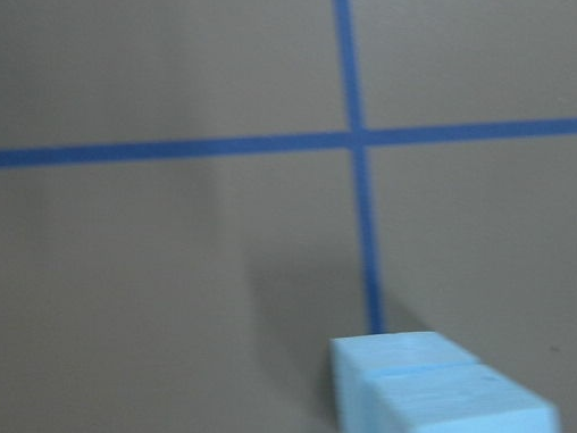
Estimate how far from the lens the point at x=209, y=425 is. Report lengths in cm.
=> roughly 29.3 cm
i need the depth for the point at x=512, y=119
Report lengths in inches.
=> roughly 11.9 in
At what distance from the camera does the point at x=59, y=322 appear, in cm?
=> roughly 28.3 cm
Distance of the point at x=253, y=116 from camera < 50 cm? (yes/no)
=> yes
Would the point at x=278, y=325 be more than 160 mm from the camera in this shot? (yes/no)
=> yes
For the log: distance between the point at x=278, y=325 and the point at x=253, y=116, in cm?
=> roughly 11.6 cm
